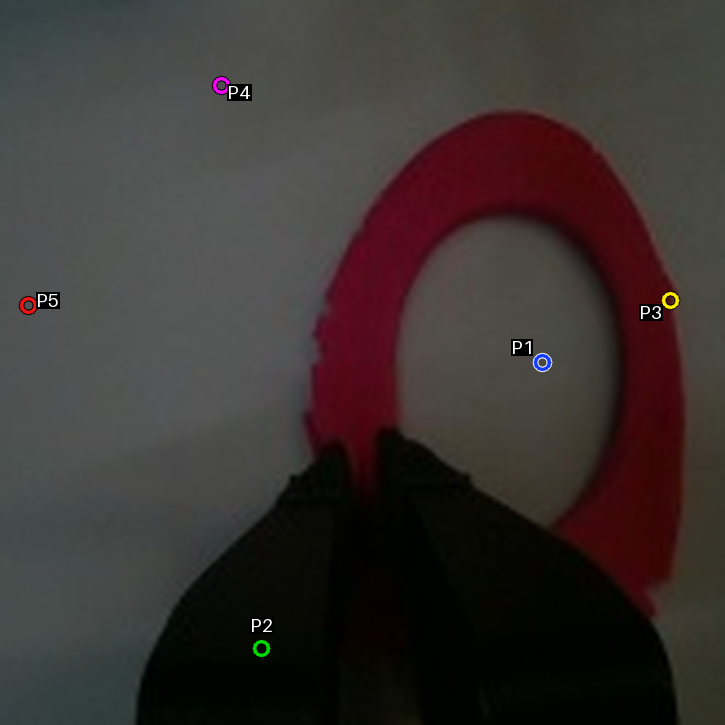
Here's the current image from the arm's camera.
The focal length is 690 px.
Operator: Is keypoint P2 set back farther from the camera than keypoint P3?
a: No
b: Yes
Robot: a
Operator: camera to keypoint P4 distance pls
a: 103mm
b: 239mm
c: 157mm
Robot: c
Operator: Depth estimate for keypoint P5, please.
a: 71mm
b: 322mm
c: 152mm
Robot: c
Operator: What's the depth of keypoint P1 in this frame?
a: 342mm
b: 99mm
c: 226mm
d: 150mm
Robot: d
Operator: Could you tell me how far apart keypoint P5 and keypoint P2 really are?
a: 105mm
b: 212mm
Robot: a
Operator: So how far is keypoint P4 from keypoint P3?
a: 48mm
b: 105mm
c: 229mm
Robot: b
